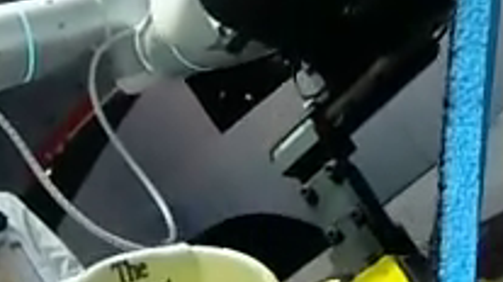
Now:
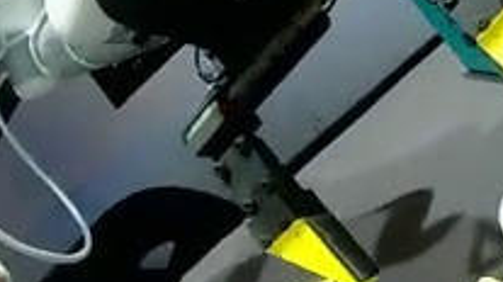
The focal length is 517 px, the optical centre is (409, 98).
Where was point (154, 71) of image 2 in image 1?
[260, 101]
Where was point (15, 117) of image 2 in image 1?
[123, 127]
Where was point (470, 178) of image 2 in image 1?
out of view
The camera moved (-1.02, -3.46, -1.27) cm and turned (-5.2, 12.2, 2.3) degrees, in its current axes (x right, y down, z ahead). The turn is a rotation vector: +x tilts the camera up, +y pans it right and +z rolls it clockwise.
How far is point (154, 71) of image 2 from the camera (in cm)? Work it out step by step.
Match in image 1: (260, 101)
Lens distortion: too large to triangulate
Depth ≈ 241.3 cm
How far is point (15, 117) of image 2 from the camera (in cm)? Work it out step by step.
Match in image 1: (123, 127)
Lens distortion: too large to triangulate
Depth ≈ 218.4 cm
